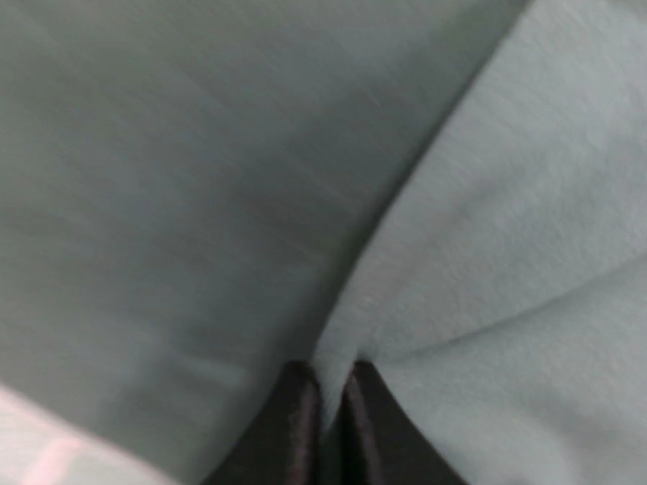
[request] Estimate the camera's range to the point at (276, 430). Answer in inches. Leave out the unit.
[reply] 3.5
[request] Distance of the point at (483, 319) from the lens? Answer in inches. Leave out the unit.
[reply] 5.3
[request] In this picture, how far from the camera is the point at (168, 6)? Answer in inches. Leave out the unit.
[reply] 4.4
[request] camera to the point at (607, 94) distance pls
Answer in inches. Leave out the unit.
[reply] 4.6
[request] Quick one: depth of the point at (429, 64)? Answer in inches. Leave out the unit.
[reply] 4.6
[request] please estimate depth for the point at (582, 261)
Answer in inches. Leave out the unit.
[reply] 5.1
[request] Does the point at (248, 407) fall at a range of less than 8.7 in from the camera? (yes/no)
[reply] yes
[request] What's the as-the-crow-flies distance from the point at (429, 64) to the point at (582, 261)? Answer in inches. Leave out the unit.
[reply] 2.0
